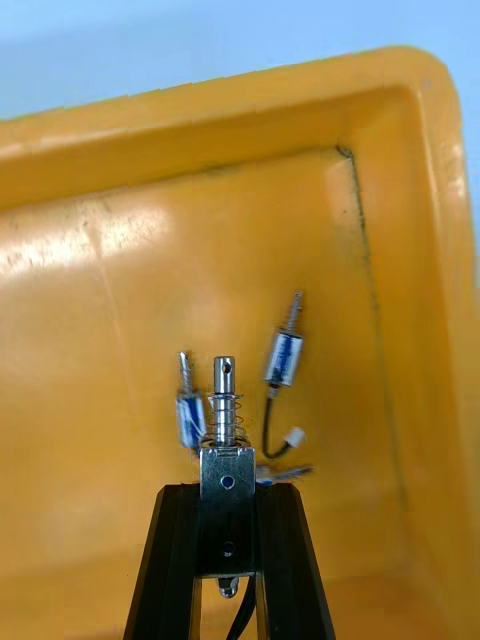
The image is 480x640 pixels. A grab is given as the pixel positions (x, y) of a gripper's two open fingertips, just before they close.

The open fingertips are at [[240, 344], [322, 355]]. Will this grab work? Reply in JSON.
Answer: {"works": true}

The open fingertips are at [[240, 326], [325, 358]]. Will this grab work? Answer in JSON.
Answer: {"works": true}

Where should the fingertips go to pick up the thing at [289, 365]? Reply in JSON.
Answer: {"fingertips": [[251, 343], [310, 359]]}

